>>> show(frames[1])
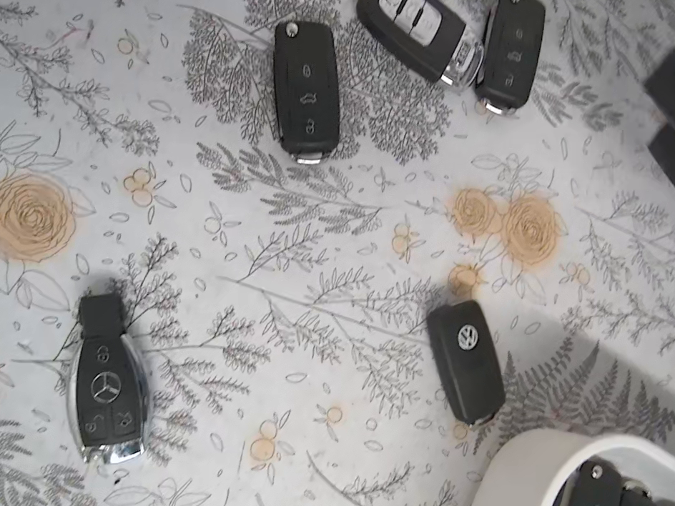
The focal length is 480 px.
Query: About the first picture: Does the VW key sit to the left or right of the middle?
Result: right
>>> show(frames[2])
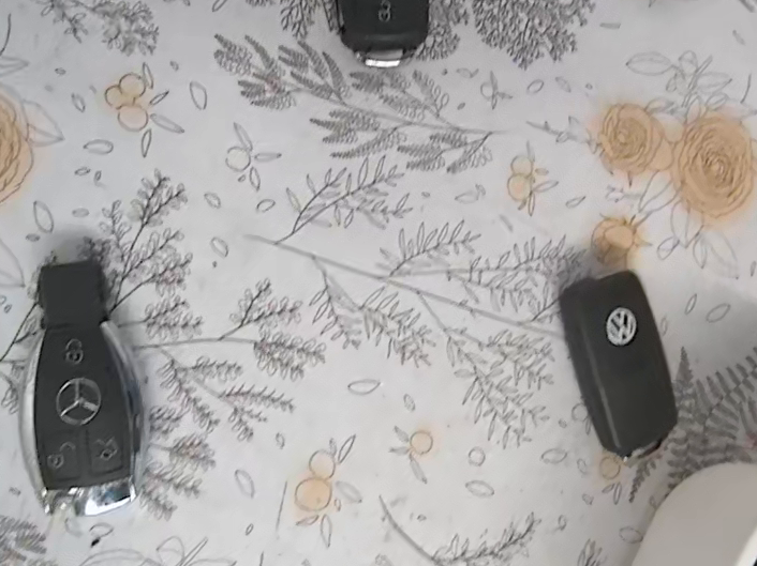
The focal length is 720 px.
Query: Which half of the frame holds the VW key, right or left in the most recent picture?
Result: right
